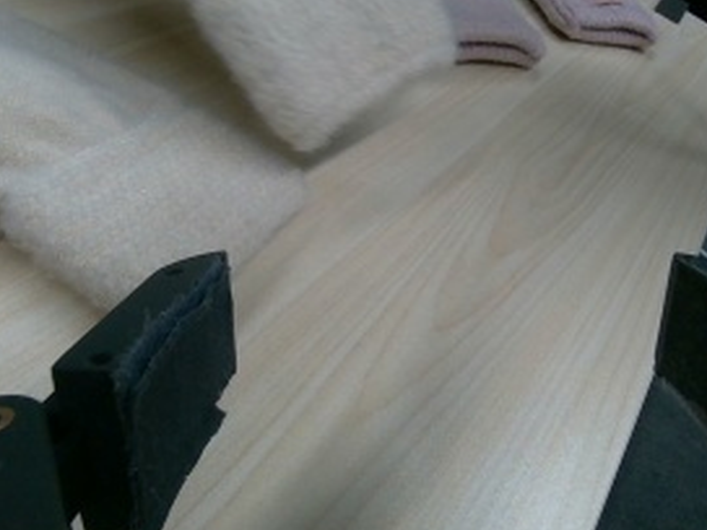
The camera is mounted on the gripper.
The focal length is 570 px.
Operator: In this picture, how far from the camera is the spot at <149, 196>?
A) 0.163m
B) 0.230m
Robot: A) 0.163m
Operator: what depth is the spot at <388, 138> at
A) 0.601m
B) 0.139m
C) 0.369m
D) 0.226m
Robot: D) 0.226m
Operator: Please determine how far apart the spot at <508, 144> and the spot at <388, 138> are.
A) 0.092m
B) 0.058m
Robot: B) 0.058m
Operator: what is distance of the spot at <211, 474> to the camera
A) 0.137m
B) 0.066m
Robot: A) 0.137m
